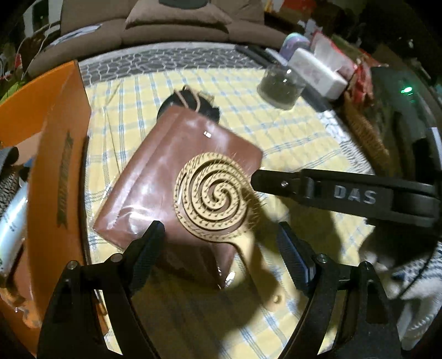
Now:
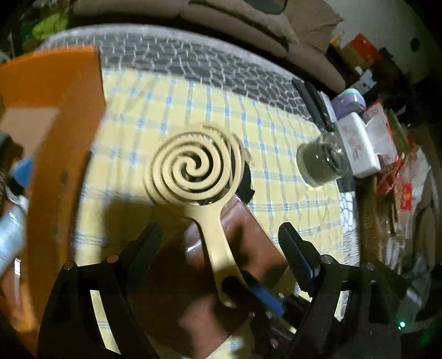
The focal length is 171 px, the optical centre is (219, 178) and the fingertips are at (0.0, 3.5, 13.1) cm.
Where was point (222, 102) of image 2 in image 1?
[178, 77]
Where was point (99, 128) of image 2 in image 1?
[90, 121]
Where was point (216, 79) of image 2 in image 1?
[169, 66]
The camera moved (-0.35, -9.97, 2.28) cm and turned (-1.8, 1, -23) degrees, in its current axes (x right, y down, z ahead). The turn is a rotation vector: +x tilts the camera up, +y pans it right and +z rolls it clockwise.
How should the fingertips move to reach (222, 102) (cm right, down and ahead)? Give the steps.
Same point in image 1: (178, 77)
Lens distortion: too large to triangulate
Depth ≈ 25.1 cm
Right of the camera ≈ 0.4 cm
Down from the camera ≈ -12.0 cm
Offset = (right, down, depth) − fingertips = (0.4, -12.0, 25.1) − (0.0, 3.5, 13.1) = (0.4, -15.5, 12.0) cm
Between the fingers? no
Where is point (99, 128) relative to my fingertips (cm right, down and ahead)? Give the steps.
Same point in image 1: (90, 121)
Lens distortion: too large to triangulate
Depth ≈ 15.8 cm
Right of the camera ≈ -14.2 cm
Down from the camera ≈ -5.8 cm
Offset = (right, down, depth) − fingertips = (-14.2, -5.8, 15.8) − (0.0, 3.5, 13.1) = (-14.2, -9.3, 2.7) cm
Between the fingers? no
